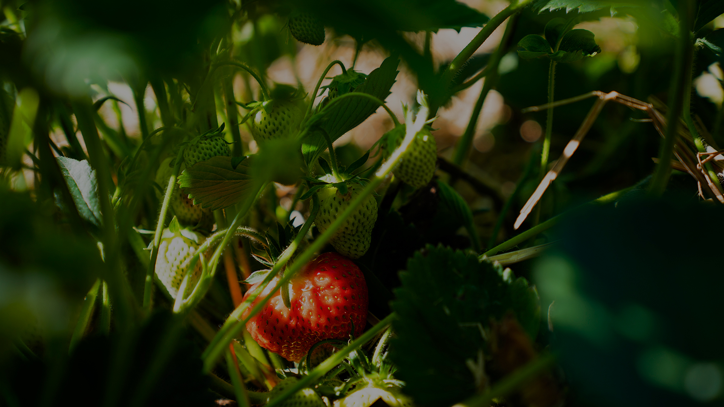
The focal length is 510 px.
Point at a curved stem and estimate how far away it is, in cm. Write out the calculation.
Position in the image: (310, 251)
Endpoints: (203, 369), (427, 108)
Span in the image = sqrt((427 - 203)**2 + (369 - 108)**2) = 344 px
True span ~ 8.3 cm
Distance from the camera = focal length * true span / span in the image = 510 * 8.3 / 344 = 12.3 cm
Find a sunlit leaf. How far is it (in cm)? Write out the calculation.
Position in the image: (217, 182)
Endpoints: (179, 183), (253, 182)
Span in the image = sqrt((253 - 179)**2 + (183 - 182)**2) = 74 px
True span ~ 2.2 cm
Distance from the camera = focal length * true span / span in the image = 510 * 2.2 / 74 = 15.2 cm
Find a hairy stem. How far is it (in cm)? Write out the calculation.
Position in the image: (161, 231)
Endpoints: (143, 308), (181, 147)
Span in the image = sqrt((181 - 143)**2 + (308 - 147)**2) = 165 px
True span ~ 4.8 cm
Distance from the camera = focal length * true span / span in the image = 510 * 4.8 / 165 = 14.8 cm
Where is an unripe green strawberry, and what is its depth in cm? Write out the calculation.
Position in the image: (353, 225)
Endpoints: (333, 187), (362, 255)
Span in the image = sqrt((362 - 333)**2 + (255 - 187)**2) = 74 px
True span ~ 2.2 cm
Distance from the camera = focal length * true span / span in the image = 510 * 2.2 / 74 = 15.2 cm
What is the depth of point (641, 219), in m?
0.099
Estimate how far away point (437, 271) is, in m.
0.127
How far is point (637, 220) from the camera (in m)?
0.099
